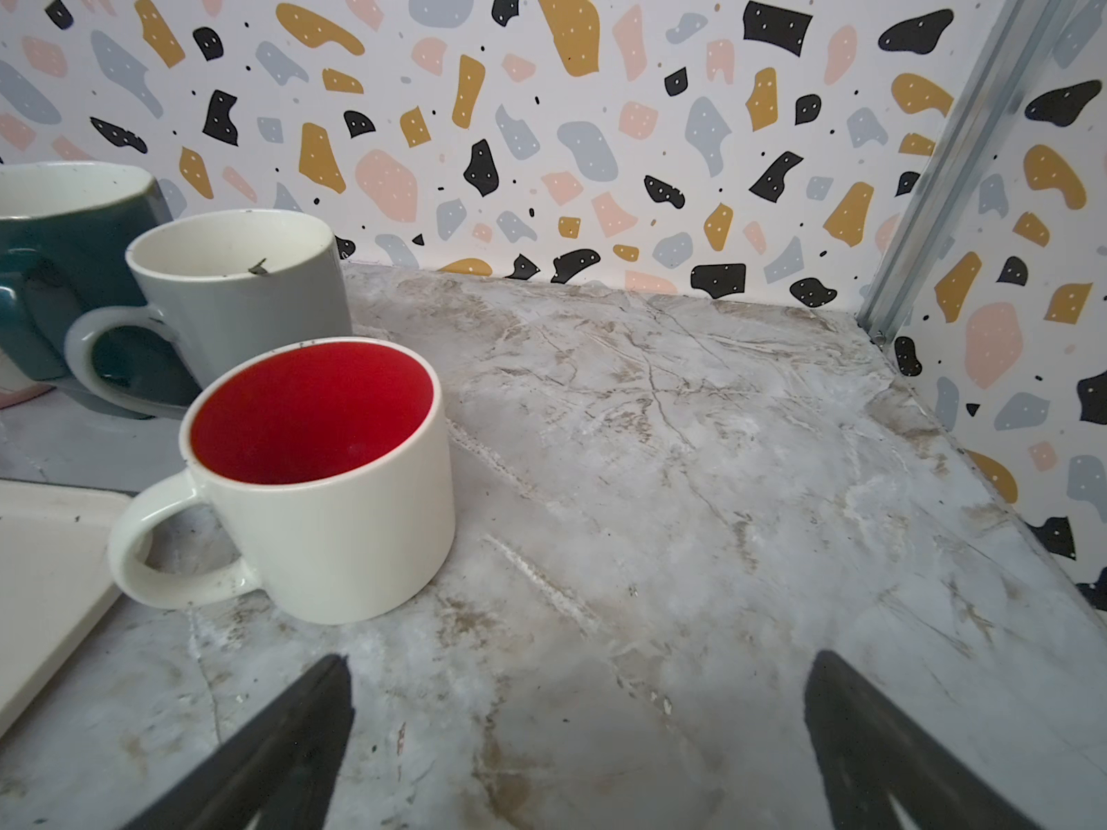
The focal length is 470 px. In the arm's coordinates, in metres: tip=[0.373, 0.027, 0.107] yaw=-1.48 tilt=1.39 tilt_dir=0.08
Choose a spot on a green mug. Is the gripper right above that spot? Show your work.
Green mug: at (34, 229)
Going straight down, the gripper lands at: (551, 826)
Gap right in the picture ≈ -0.227 m
Gap up in the picture ≈ 0.156 m
Picture right, in the arm's axes = (cos(yaw), sin(yaw)) = (cos(-1.48), sin(-1.48)) = (0.091, -0.996)
Picture up, in the arm's axes = (-sin(yaw), cos(yaw)) = (0.996, 0.091)
Move = gap right × picture right + gap up × picture up = -0.227 × (0.091, -0.996) + 0.156 × (0.996, 0.091) = (0.135, 0.240) m
New position = tip + move = (0.373, 0.027) + (0.135, 0.240) = (0.508, 0.267) m
Distance to move = √(0.135² + 0.240²) = 0.275 m
Lined up (within 0.02 m)? 0.275 ≥ 0.02, so no
